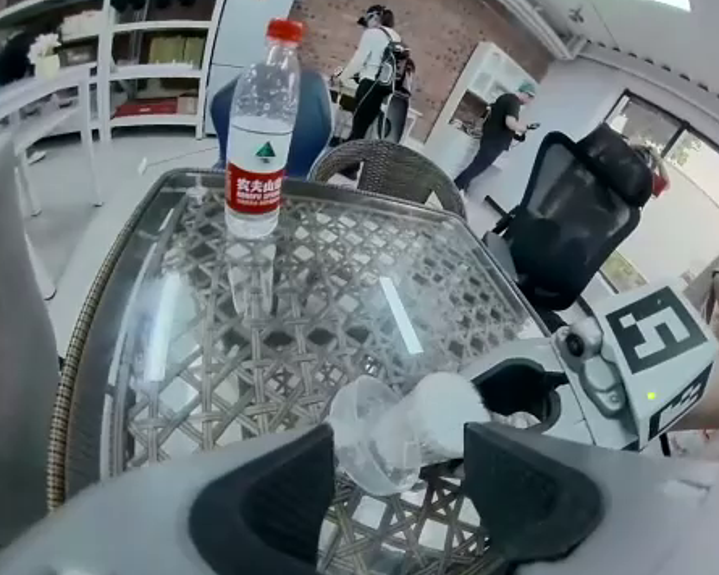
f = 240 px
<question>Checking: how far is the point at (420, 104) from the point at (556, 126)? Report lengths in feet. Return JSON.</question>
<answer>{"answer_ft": 7}</answer>
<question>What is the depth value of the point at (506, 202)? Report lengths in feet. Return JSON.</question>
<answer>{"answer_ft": 11}</answer>
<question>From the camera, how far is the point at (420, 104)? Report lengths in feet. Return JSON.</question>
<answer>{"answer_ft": 10}</answer>
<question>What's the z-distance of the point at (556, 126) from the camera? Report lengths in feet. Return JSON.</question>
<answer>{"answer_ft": 8}</answer>
